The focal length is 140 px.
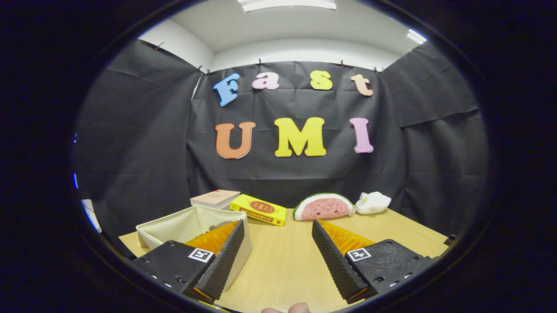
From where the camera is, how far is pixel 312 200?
0.612 meters

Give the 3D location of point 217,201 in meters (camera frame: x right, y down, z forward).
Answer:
(-0.290, 0.216, 0.548)

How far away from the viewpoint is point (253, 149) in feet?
3.089

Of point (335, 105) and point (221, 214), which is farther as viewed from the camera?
point (335, 105)

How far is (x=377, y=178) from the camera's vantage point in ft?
2.793

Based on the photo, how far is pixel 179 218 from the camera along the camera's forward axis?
0.270m

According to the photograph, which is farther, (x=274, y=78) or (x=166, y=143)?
(x=274, y=78)

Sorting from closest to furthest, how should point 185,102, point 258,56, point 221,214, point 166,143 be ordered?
point 221,214
point 166,143
point 185,102
point 258,56

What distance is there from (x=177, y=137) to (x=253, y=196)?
79.9cm

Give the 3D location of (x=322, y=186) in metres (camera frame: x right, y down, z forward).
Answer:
(0.265, 0.213, 0.886)

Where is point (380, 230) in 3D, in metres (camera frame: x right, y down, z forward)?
(0.402, 0.338, 0.385)

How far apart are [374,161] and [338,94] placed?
63.2 centimetres

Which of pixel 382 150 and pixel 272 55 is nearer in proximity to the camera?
pixel 382 150

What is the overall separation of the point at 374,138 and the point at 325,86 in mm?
593

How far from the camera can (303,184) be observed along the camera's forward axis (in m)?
0.895

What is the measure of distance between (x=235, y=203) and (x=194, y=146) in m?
0.689

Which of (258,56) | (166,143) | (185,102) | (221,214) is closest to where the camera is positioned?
(221,214)

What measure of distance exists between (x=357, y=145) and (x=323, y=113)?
0.351 meters

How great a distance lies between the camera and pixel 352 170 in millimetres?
877

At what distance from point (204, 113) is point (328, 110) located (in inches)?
38.43

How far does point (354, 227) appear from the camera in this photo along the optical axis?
0.468 m

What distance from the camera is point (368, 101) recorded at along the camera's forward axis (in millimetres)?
867

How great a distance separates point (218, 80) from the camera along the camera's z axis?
3.345ft
